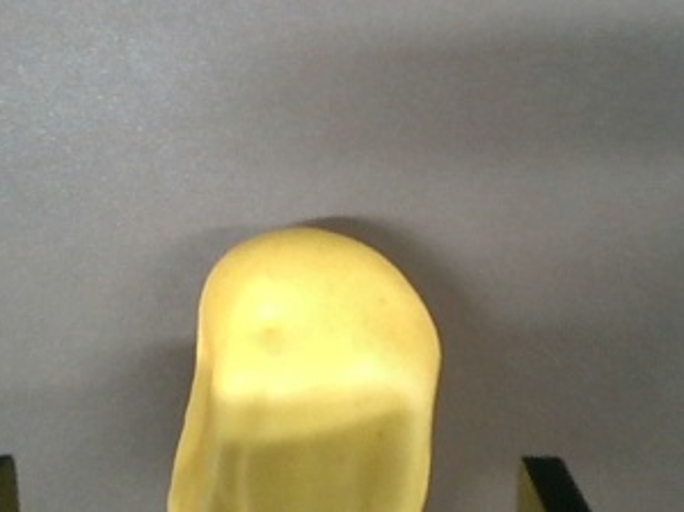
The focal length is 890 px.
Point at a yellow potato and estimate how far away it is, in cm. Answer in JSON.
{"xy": [300, 481], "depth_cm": 16.8}
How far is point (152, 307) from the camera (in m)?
0.217
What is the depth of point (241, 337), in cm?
16.8
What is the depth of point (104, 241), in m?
0.216
